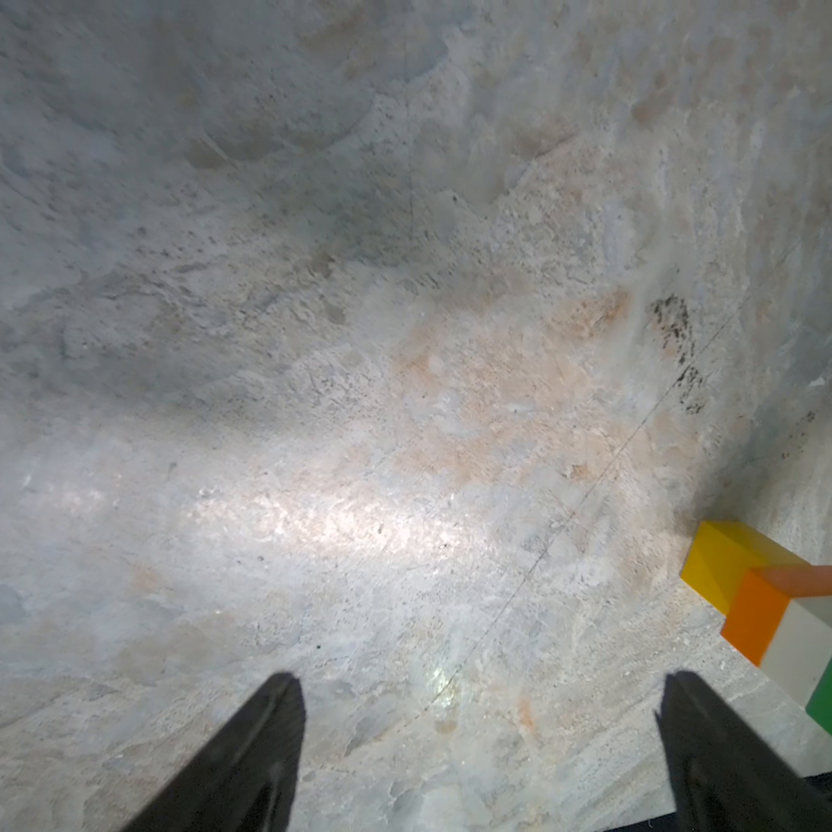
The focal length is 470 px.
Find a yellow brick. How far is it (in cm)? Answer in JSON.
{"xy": [728, 550], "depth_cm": 22.0}
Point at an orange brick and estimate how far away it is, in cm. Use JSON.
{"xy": [769, 584], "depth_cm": 18.8}
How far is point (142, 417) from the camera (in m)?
0.127
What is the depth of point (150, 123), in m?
0.109
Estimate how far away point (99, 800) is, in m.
0.158
